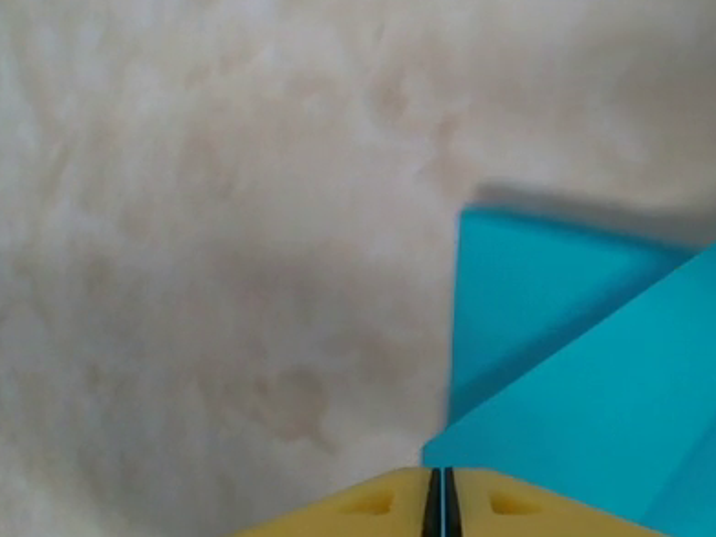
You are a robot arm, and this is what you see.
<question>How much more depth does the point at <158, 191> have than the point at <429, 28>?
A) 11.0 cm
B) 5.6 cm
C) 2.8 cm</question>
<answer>A</answer>
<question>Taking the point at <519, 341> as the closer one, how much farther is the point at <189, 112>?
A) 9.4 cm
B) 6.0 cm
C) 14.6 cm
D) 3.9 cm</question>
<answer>A</answer>
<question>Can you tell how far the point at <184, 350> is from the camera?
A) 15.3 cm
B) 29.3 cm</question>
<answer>B</answer>
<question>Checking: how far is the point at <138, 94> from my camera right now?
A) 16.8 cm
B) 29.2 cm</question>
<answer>B</answer>
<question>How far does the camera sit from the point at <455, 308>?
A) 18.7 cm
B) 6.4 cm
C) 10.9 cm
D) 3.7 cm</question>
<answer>A</answer>
